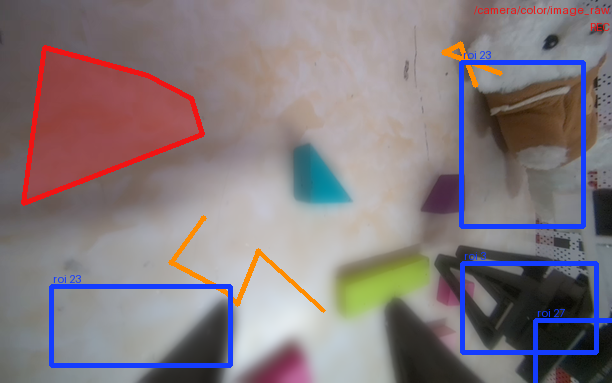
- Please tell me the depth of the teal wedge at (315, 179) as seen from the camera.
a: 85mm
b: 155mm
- b
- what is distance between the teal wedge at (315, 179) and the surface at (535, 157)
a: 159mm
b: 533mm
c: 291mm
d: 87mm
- c
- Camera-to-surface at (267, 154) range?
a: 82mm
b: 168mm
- b
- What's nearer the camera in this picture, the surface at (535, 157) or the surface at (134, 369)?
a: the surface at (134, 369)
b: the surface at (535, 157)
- a
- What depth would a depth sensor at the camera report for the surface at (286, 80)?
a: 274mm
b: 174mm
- b
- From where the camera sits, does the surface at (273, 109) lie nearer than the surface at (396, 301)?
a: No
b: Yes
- a
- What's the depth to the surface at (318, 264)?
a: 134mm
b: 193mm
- b
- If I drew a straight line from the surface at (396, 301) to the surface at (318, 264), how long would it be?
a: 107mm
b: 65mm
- a
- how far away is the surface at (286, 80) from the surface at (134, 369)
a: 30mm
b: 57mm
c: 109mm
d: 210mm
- d
